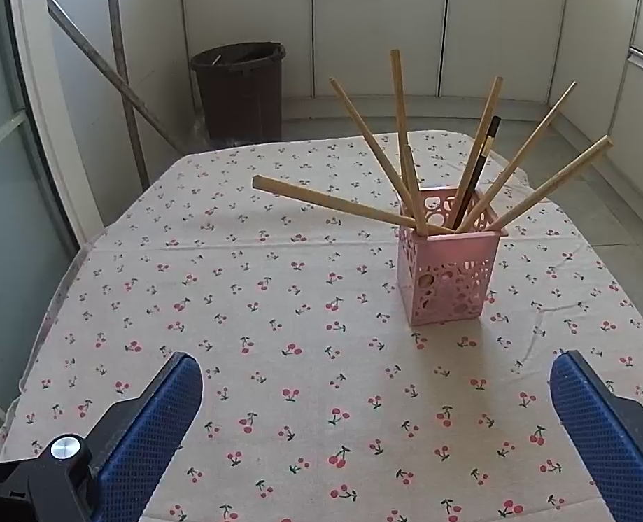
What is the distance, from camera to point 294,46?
1.199m

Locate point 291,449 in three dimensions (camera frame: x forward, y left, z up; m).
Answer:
(0.299, 0.025, -0.139)

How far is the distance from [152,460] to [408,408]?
0.878ft

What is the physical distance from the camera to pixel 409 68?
48.95 inches

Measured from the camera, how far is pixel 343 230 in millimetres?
493

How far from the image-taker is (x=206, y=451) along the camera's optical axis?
299 millimetres

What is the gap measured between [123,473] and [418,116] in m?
1.432

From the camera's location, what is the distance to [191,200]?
1.831 feet

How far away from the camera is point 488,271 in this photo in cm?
34.4

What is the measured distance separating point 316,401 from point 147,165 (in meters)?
0.853

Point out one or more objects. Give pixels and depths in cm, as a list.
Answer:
- pink perforated holder [448, 274]: 34.3 cm
- brown bin [238, 89]: 101.4 cm
- cherry-print tablecloth [308, 411]: 32.4 cm

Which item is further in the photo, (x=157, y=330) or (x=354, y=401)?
(x=157, y=330)

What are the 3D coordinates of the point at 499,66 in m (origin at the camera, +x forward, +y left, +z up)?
(1.218, -0.566, 0.633)

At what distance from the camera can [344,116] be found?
1.368m

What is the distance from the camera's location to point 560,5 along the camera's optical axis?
1.045 m

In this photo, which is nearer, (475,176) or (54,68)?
(475,176)

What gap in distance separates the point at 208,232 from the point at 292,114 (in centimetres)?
96.0

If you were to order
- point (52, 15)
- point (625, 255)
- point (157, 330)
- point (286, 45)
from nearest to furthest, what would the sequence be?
point (157, 330), point (52, 15), point (625, 255), point (286, 45)
